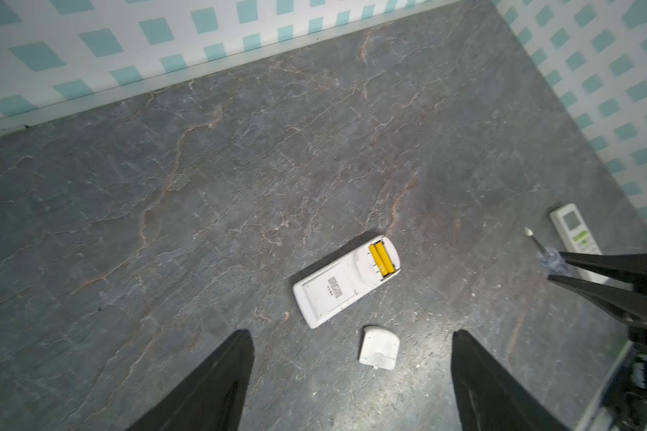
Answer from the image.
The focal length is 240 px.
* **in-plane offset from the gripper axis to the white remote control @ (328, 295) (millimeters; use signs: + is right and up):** (-24, -139)
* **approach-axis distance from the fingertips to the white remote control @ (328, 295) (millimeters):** 165
